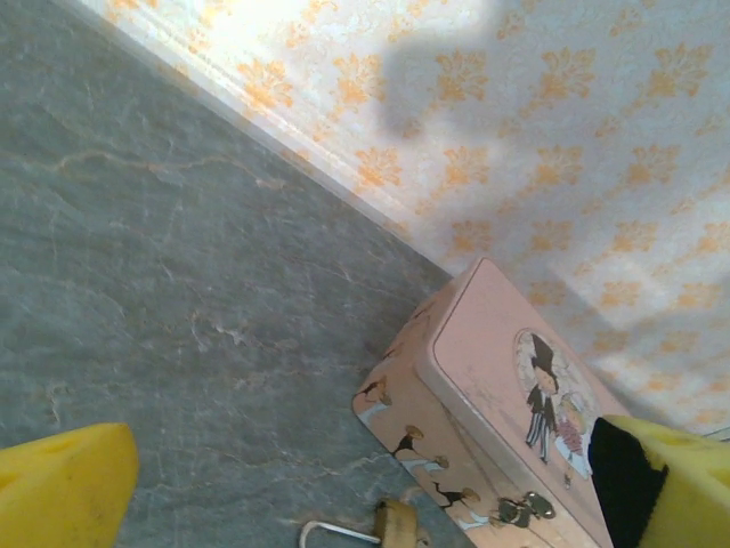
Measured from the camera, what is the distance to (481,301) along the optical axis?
1.180ft

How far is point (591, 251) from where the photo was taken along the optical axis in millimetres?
542

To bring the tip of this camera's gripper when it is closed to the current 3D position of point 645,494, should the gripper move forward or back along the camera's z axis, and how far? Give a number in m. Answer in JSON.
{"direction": "back", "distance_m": 0.018}

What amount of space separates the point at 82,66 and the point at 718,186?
61.4 centimetres

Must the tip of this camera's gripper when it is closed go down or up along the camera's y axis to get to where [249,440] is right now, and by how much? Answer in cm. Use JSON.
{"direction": "down", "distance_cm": 6.4}

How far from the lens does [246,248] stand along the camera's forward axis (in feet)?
1.162

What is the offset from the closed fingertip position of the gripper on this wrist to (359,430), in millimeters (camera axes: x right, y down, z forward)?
(-1, 78, 231)

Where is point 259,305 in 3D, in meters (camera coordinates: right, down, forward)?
(-0.074, 0.022, 0.331)

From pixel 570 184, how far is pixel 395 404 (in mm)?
328

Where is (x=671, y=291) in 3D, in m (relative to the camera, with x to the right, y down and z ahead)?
(0.402, 0.021, 0.572)

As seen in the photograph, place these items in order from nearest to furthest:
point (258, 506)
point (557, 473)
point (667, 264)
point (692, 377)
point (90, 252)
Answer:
point (258, 506) < point (90, 252) < point (557, 473) < point (667, 264) < point (692, 377)

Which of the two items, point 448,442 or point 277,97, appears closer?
point 448,442

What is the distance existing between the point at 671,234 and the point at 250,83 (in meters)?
0.496

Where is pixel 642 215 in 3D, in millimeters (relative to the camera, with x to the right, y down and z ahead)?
(319, -67, 501)

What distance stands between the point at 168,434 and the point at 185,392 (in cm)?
2.6

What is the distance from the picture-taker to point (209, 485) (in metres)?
0.241

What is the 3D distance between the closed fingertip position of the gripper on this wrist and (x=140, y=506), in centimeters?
17.9

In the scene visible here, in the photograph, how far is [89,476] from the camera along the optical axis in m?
0.078

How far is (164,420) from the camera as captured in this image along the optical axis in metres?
0.245

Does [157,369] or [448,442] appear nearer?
[157,369]

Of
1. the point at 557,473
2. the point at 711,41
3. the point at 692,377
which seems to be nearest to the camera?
the point at 557,473

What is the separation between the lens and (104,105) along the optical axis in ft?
1.131

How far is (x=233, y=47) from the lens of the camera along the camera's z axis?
1.375 ft

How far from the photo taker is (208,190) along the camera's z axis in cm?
36.3

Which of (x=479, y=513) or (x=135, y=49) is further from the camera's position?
(x=135, y=49)

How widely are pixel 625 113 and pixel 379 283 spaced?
28.7 cm

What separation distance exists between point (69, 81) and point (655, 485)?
1.367 feet
